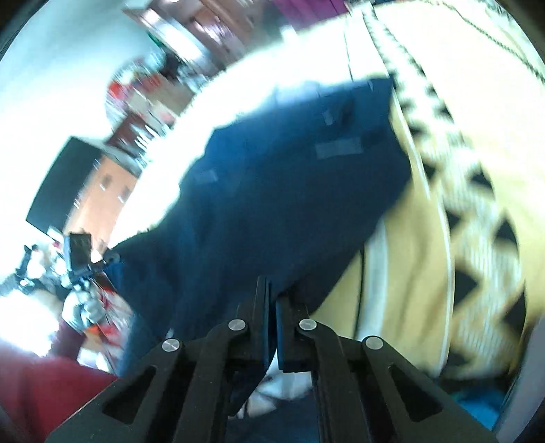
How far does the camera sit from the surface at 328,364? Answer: I'd say 56 mm.
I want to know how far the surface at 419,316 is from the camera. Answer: Roughly 130 mm from the viewpoint.
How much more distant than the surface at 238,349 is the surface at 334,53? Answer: The surface at 334,53 is farther by 421 mm.
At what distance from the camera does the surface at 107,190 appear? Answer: Approximately 1194 mm.
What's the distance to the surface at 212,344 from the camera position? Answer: Roughly 66 mm from the viewpoint.
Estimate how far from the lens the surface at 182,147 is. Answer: Maybe 751 mm.
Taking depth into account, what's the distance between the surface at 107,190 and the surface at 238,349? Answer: ~1648 mm
